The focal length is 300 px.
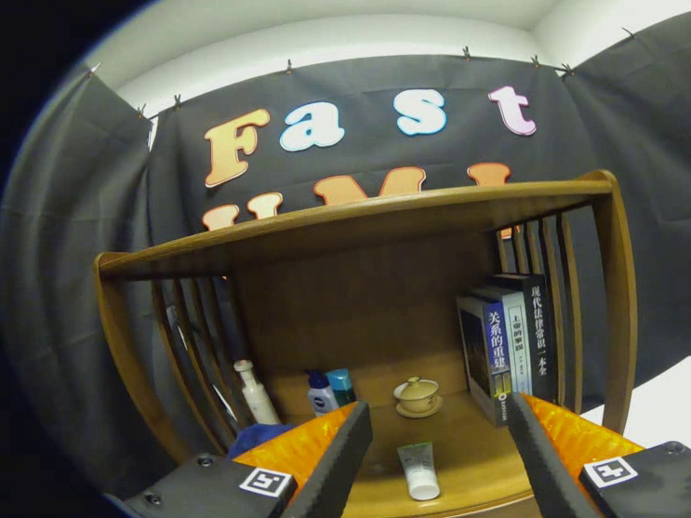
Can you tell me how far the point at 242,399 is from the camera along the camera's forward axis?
48.5cm

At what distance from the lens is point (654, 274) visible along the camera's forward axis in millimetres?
725

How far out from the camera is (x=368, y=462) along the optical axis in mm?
369

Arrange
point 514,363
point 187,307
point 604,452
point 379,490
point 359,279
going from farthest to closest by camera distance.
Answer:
point 359,279 → point 187,307 → point 514,363 → point 379,490 → point 604,452

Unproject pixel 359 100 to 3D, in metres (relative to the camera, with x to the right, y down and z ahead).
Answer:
(0.005, -0.611, 0.910)

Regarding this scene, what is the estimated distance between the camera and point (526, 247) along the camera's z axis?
41.4 cm

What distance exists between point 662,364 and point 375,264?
51.84 inches

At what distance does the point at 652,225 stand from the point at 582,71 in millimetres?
976

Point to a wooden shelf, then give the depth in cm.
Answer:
(352, 218), 24.1 cm

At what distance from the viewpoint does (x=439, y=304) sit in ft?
1.860

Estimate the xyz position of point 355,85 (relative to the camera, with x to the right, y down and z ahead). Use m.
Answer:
(-0.017, -0.699, 0.916)

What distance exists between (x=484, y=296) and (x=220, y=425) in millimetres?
501

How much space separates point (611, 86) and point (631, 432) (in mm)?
1580

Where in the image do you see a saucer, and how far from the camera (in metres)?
(419, 412), 0.480 metres

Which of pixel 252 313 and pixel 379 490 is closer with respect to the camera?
pixel 379 490

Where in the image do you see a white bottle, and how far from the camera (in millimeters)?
(257, 391), 488 millimeters

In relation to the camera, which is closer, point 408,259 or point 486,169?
point 408,259

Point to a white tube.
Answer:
(419, 471)

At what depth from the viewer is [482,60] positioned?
0.895 m

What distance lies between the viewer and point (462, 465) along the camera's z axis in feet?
1.008

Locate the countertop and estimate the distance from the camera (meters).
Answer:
[472, 464], 0.302 meters

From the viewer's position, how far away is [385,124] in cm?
89.7
